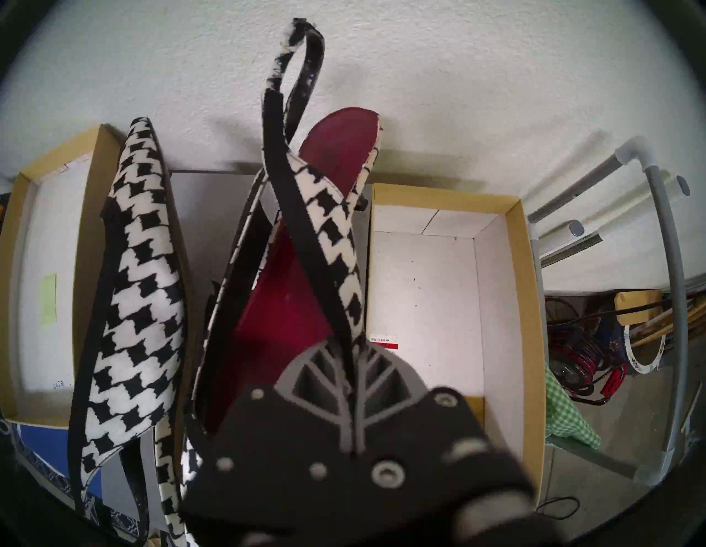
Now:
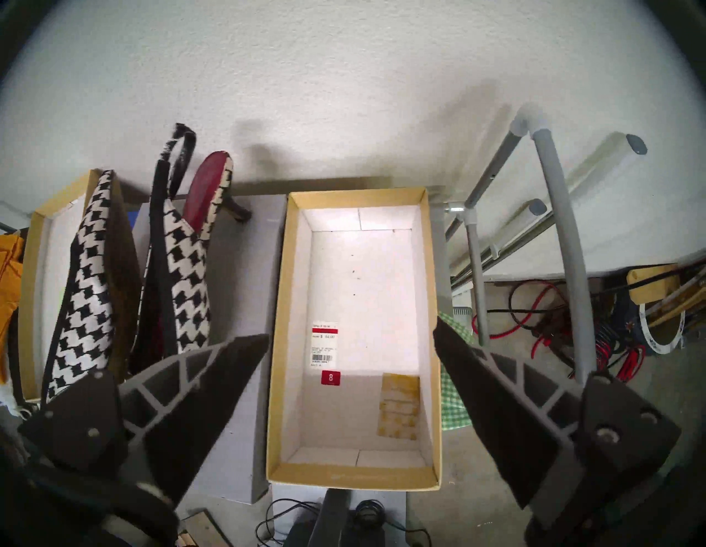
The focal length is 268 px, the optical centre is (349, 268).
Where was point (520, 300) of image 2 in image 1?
hidden
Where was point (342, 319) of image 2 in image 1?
[402, 333]
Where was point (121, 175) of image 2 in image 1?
hidden
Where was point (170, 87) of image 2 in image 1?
[259, 23]
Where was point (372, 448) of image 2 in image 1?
hidden
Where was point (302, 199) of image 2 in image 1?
[382, 192]
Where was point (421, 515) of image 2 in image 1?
hidden
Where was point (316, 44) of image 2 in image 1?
[468, 20]
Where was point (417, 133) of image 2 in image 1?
[511, 139]
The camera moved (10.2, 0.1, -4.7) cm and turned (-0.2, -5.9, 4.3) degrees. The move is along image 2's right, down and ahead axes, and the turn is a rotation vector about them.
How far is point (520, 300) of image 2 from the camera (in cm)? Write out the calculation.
Match in image 1: hidden, so can't triangulate
Depth ≈ 114.9 cm
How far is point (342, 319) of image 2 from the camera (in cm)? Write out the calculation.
Match in image 1: (402, 333)
Lens distortion: small
Corrected for the turn = (402, 333) rotated by (0.2, 5.9, -4.3) degrees = (436, 328)
Shift in x = 436 − 342 = 94 px
Pixels from centre = 436 − 349 = 87 px
Depth = (focal length × move right − pixels from centre × move ahead) / shift = (268 × 10.2 − 87 × (-4.7)) / 94 = (2733.6 − (-408.9)) / 94 = 3142.5 / 94 = 33.4 cm
